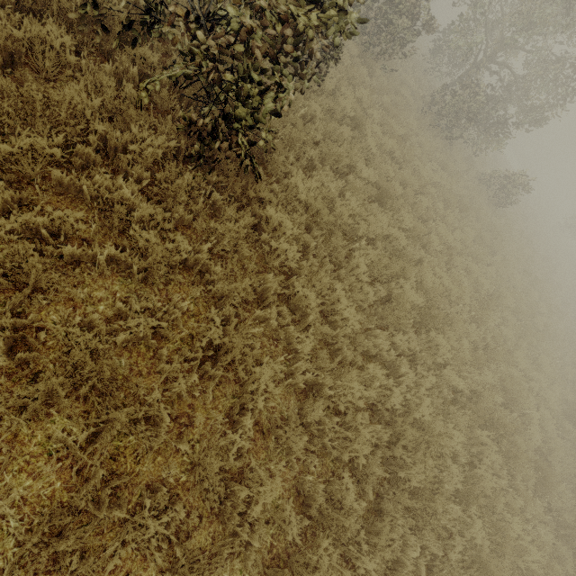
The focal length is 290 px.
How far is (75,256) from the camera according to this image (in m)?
3.11

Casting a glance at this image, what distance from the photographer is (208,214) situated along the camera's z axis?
454 cm

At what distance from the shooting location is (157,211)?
346cm

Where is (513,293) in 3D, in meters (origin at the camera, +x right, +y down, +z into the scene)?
(9.19, 0.24, 11.74)

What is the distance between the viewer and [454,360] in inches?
273

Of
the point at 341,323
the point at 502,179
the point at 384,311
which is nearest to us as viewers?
the point at 341,323

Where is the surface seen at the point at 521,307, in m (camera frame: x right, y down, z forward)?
(9.67, 0.80, 11.92)

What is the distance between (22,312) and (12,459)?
49.6 inches

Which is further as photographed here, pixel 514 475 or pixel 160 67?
pixel 514 475

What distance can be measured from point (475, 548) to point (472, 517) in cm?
52

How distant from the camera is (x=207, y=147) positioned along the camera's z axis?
4.57 m

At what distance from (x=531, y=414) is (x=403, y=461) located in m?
6.72

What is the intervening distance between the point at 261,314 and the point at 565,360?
1757 cm

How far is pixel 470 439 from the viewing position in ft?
21.1

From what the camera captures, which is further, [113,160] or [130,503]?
[113,160]

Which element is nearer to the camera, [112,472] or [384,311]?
[112,472]

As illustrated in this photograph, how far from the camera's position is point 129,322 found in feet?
10.0

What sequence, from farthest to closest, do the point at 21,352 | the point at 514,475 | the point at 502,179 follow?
the point at 502,179 > the point at 514,475 > the point at 21,352

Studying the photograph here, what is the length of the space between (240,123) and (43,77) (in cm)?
257

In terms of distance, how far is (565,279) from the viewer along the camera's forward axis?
80.1 feet

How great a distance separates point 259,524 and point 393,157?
10983 mm

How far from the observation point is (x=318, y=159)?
6.81 m
